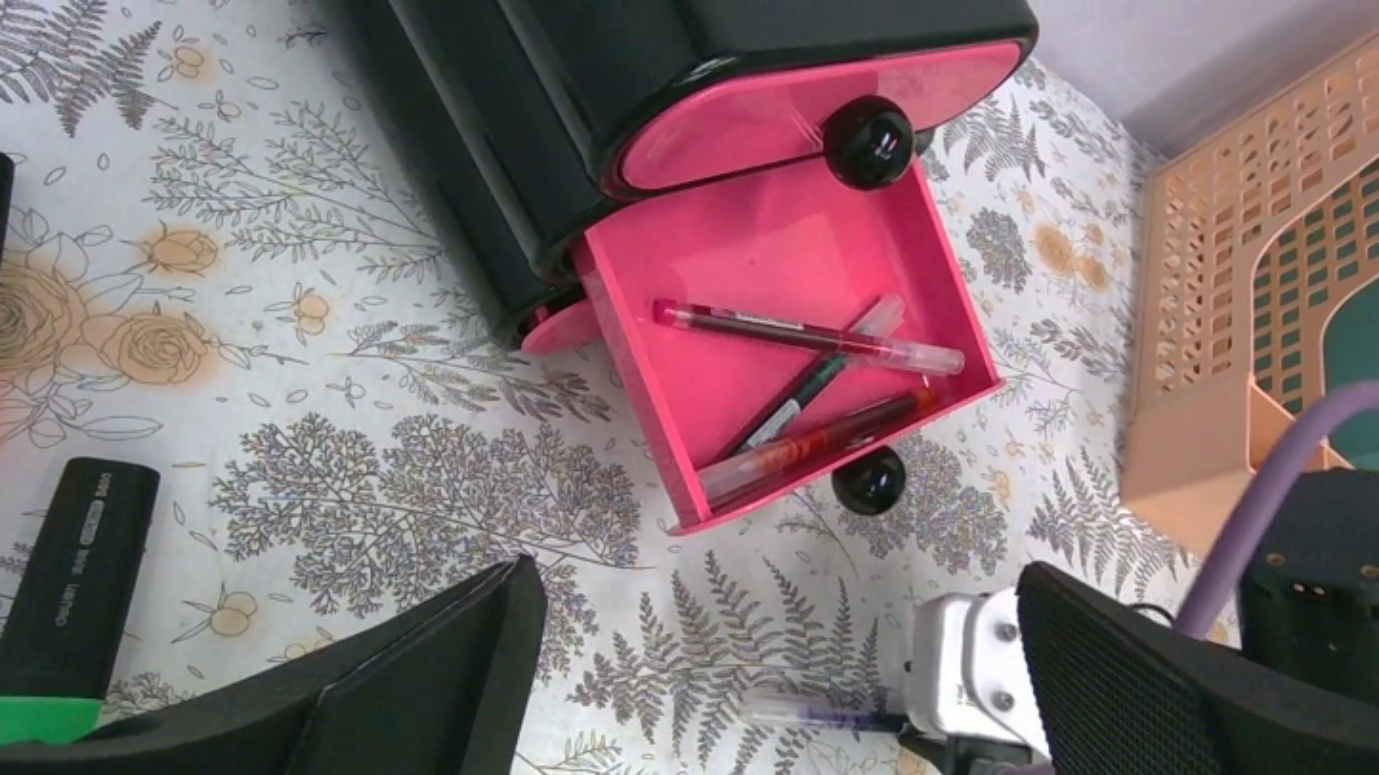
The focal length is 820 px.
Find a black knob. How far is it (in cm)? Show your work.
Pixel: (869, 144)
Opposite edges: (850, 103), (890, 183)
Apparent size = √((890 − 850)² + (183 − 103)²) = 89 px
True size ≈ 2.8 cm
Depth = focal length × true size ÷ apparent size = 820 × 2.8 ÷ 89 = 25.8 cm
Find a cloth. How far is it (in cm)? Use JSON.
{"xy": [239, 344], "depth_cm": 29.6}
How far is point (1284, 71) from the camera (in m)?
0.638
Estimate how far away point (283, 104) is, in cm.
32.9
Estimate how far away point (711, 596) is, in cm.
36.7
